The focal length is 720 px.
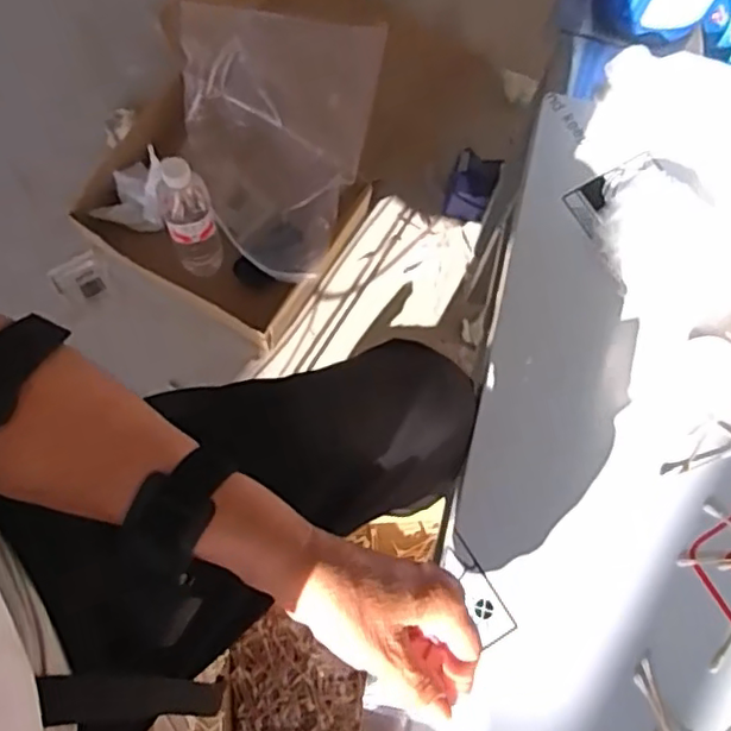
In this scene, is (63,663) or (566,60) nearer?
(63,663)

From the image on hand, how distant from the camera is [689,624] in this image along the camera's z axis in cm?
50.3

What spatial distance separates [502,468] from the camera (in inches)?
21.29

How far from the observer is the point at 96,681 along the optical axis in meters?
0.38

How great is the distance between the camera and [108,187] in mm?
1034

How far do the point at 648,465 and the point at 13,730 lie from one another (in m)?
0.45

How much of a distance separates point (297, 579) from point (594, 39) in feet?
1.85

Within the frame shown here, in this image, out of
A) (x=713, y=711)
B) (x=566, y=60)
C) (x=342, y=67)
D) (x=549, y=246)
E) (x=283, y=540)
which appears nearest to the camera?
(x=283, y=540)

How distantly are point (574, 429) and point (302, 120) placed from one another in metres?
0.70

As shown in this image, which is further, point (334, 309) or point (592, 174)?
point (334, 309)

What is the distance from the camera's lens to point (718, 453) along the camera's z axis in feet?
1.78

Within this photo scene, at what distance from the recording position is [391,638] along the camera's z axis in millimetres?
336

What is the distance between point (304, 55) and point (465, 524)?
762 millimetres

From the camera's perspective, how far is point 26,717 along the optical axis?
255 millimetres

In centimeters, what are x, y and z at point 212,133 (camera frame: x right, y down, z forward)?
(-21.8, -32.6, 106.9)

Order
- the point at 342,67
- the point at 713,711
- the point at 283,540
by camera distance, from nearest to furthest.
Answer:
the point at 283,540, the point at 713,711, the point at 342,67

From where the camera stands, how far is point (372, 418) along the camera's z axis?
1.657ft

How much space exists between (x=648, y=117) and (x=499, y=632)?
440mm

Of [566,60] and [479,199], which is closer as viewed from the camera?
[566,60]

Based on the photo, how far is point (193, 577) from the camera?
37.6 cm

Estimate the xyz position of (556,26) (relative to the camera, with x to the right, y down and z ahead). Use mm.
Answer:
(177, -309, 697)

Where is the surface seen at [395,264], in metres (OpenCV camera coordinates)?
(0.044, -0.145, 1.081)

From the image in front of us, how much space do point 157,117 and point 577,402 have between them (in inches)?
30.04
